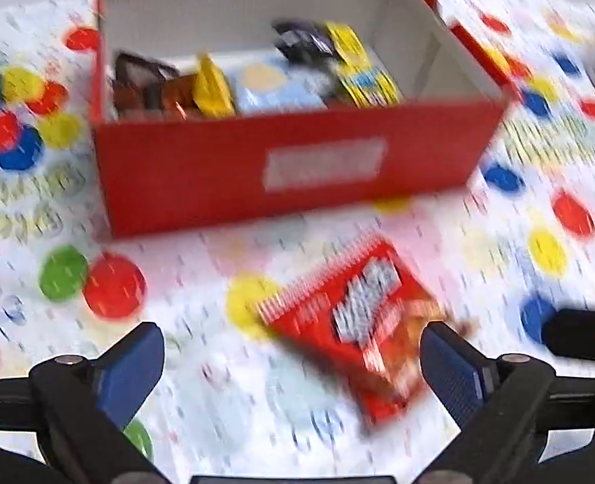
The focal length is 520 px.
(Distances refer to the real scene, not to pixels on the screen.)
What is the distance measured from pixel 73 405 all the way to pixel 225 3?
1.436 ft

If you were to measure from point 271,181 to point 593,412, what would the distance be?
27.2 centimetres

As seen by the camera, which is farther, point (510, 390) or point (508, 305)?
point (508, 305)

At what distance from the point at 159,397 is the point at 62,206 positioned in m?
0.162

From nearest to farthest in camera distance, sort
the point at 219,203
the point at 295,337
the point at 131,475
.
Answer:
the point at 131,475
the point at 295,337
the point at 219,203

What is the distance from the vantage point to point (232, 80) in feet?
1.251

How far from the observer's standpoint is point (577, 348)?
0.150m

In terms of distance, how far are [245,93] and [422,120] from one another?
0.132 meters

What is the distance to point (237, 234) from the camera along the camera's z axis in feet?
1.194

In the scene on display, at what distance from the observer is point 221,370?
30.7cm

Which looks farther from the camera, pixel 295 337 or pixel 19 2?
pixel 19 2

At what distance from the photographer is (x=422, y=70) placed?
446mm

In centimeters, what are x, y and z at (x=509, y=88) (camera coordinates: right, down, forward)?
(15.2, -10.8, 34.2)

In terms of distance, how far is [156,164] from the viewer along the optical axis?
295 mm

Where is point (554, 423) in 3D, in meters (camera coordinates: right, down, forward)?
(0.050, 0.037, 0.090)

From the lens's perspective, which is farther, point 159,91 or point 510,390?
point 159,91

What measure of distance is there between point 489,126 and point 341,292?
16.2cm

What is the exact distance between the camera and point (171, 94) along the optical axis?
1.177 feet

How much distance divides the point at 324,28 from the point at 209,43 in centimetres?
11.3

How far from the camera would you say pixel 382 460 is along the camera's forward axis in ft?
0.939

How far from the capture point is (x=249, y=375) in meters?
0.308

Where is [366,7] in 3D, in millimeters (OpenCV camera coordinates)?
(69, -234, 485)

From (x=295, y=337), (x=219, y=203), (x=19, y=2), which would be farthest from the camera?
(x=19, y=2)
